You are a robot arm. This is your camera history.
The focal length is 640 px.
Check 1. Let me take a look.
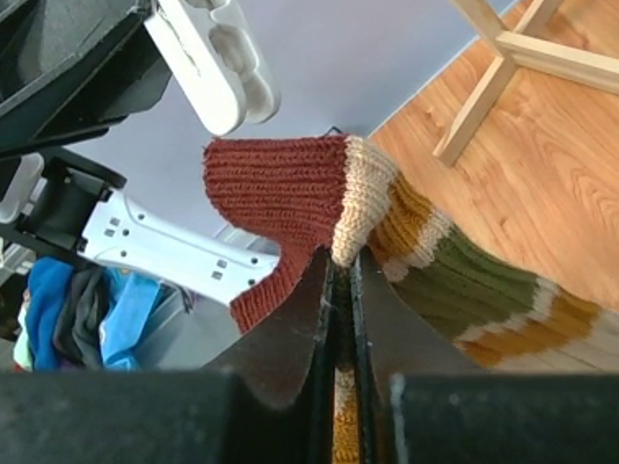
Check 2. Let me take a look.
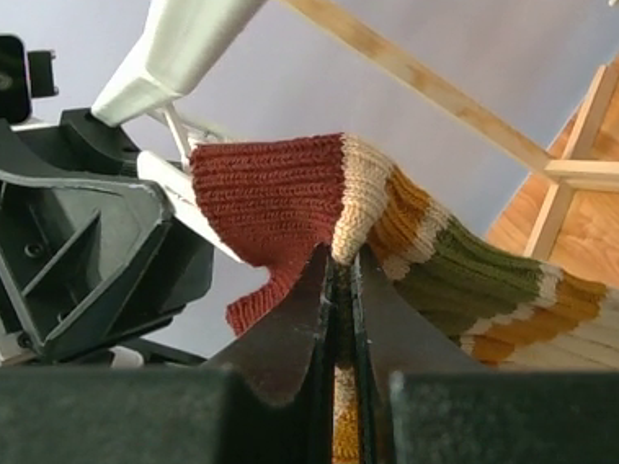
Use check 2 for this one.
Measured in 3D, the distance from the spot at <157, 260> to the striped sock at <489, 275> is 129 mm.
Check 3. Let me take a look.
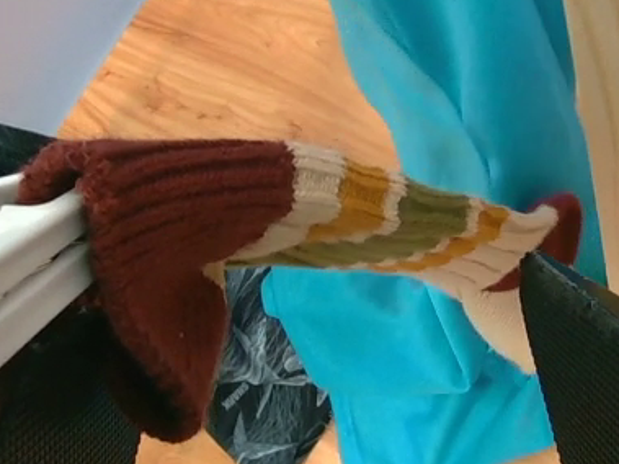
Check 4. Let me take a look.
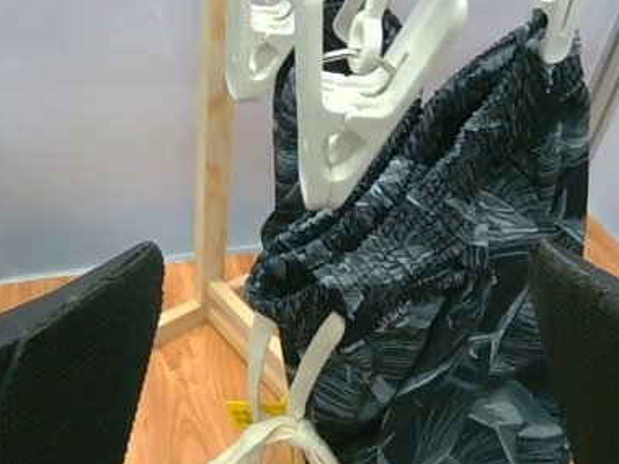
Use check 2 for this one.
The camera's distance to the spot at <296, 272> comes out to 154 mm.
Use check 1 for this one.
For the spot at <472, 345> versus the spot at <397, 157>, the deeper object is the spot at <397, 157>.
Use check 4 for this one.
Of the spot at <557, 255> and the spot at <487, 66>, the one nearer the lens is the spot at <557, 255>.
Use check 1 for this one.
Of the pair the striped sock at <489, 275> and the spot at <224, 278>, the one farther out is the spot at <224, 278>.
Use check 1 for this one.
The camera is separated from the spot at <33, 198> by 552 mm.
